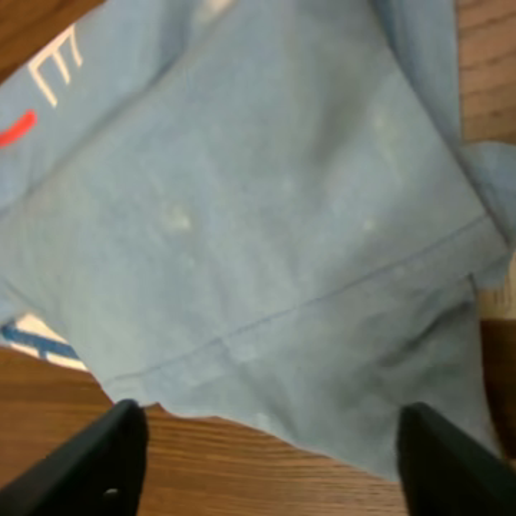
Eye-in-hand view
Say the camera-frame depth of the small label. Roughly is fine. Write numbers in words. Seventeen centimetres.
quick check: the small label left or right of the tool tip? Right.
